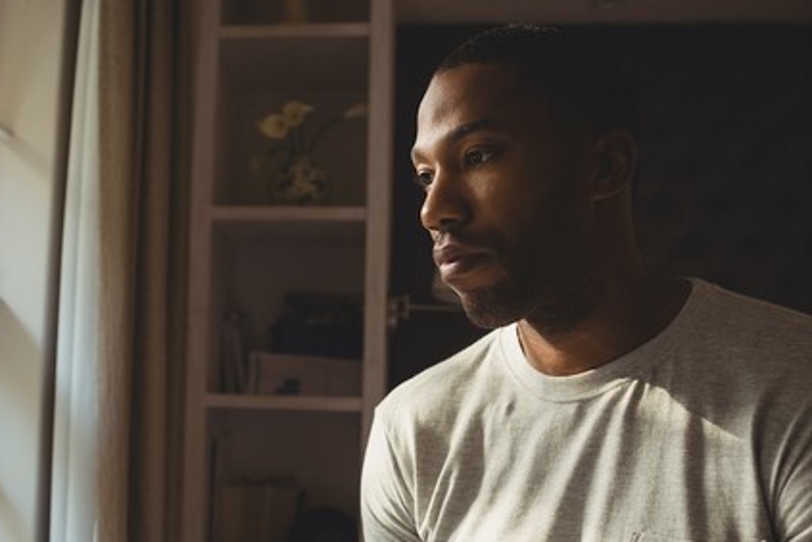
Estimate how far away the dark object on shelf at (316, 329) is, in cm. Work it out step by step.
Edge pixels: (270, 327), (362, 327)
Physical size ≈ 25.0 cm
Size in the image = 362 - 270 = 92 px
Focal length ≈ 890 px
Depth = focal length × physical size / size in the image = 890 × 25.0 / 92 = 241.8 cm
